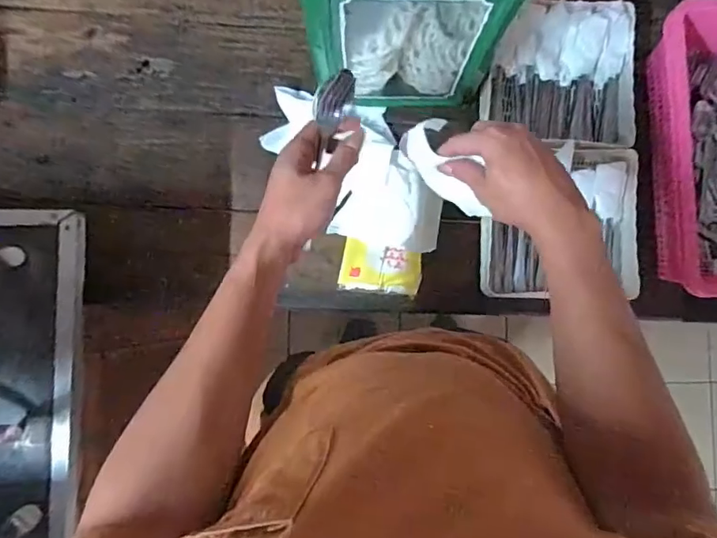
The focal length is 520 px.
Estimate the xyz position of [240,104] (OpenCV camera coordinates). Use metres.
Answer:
(-0.163, -0.233, 0.765)

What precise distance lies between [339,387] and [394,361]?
4.8cm

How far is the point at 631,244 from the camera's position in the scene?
2.335 feet

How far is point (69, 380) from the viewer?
64.2cm

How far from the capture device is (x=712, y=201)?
2.327ft

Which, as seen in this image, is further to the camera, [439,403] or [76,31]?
[76,31]

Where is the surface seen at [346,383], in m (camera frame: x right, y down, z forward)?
(-0.007, 0.092, 0.423)

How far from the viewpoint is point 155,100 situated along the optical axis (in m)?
0.770

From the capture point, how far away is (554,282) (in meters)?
0.414

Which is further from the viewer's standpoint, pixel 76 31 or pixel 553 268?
pixel 76 31

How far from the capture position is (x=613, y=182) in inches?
27.53

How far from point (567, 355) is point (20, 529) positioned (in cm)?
61.3

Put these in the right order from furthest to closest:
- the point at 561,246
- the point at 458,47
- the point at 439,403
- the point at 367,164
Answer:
the point at 367,164 > the point at 458,47 > the point at 561,246 > the point at 439,403

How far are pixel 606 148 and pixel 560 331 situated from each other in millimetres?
404

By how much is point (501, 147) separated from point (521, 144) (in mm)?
17

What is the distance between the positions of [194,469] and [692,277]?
2.040 feet

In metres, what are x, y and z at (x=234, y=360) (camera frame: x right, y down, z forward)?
(-0.097, 0.074, 0.432)

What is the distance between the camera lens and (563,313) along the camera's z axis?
40.6 centimetres

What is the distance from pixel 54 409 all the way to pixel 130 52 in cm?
49.4

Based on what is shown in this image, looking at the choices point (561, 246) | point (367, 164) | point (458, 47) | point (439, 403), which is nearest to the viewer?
point (439, 403)

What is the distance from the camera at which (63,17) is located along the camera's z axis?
786mm

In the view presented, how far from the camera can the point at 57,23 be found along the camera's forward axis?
78.6 cm
